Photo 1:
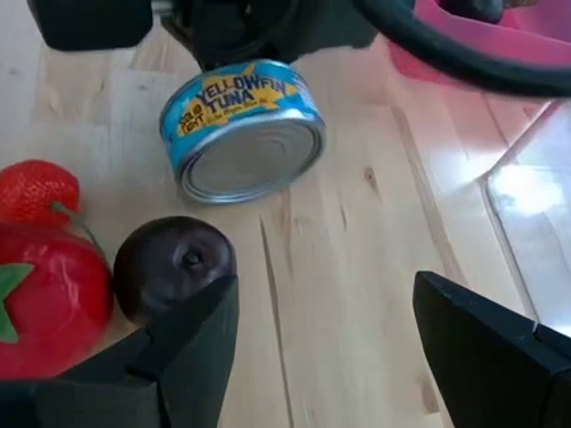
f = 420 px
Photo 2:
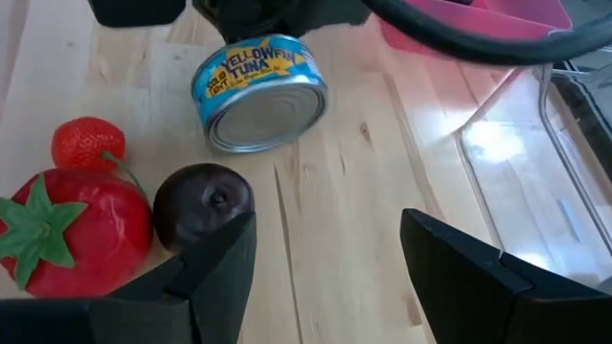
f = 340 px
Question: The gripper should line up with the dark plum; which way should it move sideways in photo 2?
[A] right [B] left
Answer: [B] left

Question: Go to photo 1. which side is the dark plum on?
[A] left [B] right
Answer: [A] left

